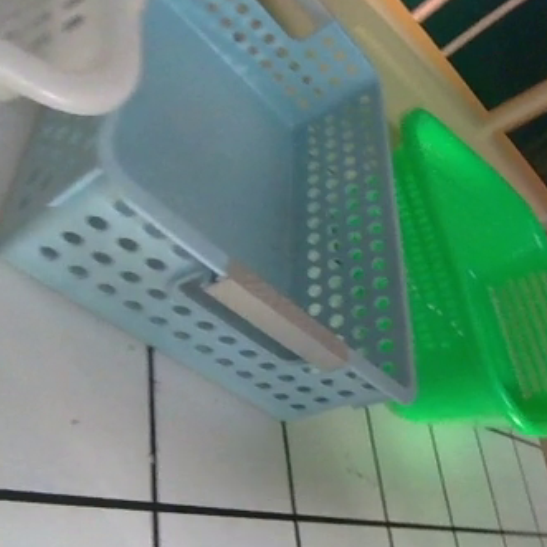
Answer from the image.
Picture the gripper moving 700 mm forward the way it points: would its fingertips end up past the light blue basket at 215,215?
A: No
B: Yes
B
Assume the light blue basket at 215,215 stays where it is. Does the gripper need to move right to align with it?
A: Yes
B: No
B
